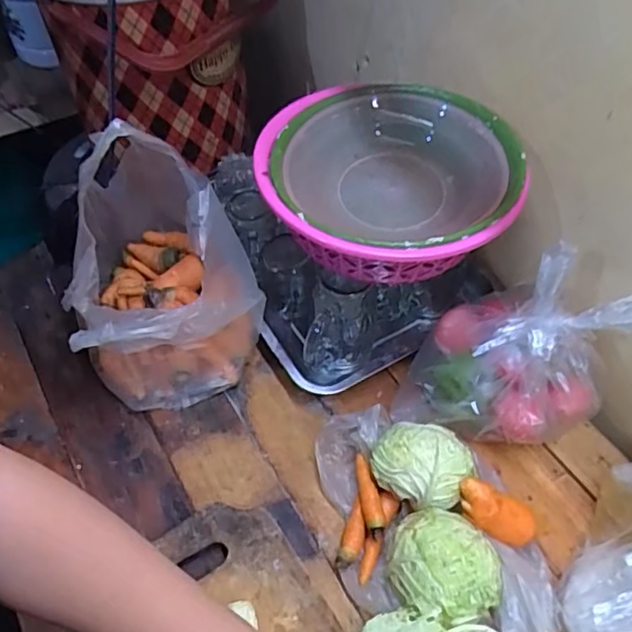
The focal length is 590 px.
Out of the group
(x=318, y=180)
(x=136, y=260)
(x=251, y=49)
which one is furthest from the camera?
(x=251, y=49)

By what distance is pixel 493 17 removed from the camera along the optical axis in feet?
1.984

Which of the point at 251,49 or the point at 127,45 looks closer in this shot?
the point at 127,45

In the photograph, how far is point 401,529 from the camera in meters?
0.511

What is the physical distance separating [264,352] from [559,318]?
1.032ft

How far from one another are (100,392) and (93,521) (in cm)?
31.4

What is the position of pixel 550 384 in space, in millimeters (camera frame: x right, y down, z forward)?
(218, 63, 546)

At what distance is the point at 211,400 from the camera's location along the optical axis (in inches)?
25.41

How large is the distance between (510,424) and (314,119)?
1.233ft

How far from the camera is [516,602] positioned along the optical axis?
48.6 centimetres

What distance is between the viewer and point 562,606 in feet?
1.621

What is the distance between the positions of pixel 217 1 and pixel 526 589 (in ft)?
2.506

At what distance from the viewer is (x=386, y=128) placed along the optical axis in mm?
635

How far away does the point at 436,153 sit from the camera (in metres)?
0.622

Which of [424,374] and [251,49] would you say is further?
[251,49]

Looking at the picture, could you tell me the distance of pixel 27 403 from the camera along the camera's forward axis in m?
0.628

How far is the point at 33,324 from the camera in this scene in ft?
2.275

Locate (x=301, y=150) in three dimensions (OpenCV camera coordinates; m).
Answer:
(-0.016, -0.175, 0.620)

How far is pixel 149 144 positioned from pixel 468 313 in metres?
0.347

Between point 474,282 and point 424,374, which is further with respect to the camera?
point 474,282

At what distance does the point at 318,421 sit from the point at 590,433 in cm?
29.1

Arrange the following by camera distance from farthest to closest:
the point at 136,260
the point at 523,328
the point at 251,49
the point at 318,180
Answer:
the point at 251,49 > the point at 136,260 > the point at 318,180 > the point at 523,328

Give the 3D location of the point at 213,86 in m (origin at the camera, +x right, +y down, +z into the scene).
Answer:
(-0.146, -0.328, 0.835)
